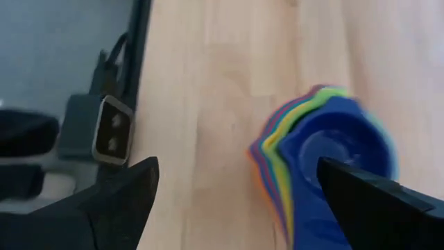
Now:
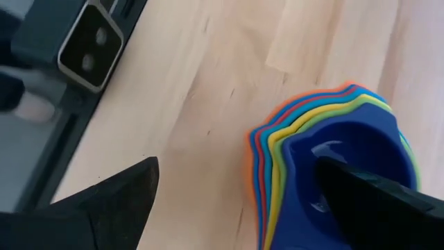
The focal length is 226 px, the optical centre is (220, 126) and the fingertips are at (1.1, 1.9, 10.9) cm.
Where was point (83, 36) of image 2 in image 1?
[105, 125]
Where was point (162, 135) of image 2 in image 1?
[186, 179]
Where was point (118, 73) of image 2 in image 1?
[136, 142]
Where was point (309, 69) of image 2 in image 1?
[289, 87]
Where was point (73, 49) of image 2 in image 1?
[101, 138]
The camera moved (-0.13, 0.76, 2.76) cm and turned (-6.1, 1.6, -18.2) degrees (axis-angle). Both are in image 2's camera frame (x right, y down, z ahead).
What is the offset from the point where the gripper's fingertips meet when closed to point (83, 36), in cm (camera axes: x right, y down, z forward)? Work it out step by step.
Same point in image 1: (105, 125)
Lens distortion: small
With the camera's turn undone = (105, 125) rotated by (6.1, -1.6, 18.2) degrees = (105, 63)
Parallax in y = 63 − 36 = 27 px
Pixels from centre = 63 − 126 = -63 px
Depth = (focal length × move down − pixels from centre × move ahead) / parallax = (226 × 0.76 − (-63) × 2.76) / 27 = (171.76 − (-173.88)) / 27 = 345.64 / 27 = 12.8 cm
Right of the camera ≈ -7.9 cm
Down from the camera ≈ -5.2 cm
Offset = (right, down, depth) − fingertips = (-7.9, -5.2, 12.8) − (1.1, 1.9, 10.9) = (-9.0, -7.1, 1.9) cm
Would closing now pinch that exact spot? no
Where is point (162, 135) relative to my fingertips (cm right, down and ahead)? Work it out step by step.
Same point in image 1: (186, 179)
Lens distortion: small
With the camera's turn undone = (186, 179) rotated by (6.1, -1.6, 18.2) degrees = (169, 141)
Parallax in x = 169 − 162 = 7 px, too small to triangulate
Depth ≈ 16.1 cm
Right of the camera = (x − centre x) × depth / focal length = (162 − 220) × 16.1 / 226 = -4.1 cm
Down from the camera = (y − centre y) × depth / focal length = (135 − 126) × 16.1 / 226 = 0.6 cm
Offset = (right, down, depth) − fingertips = (-4.1, 0.6, 16.1) − (1.1, 1.9, 10.9) = (-5.2, -1.3, 5.2) cm
Would closing now pinch that exact spot? no
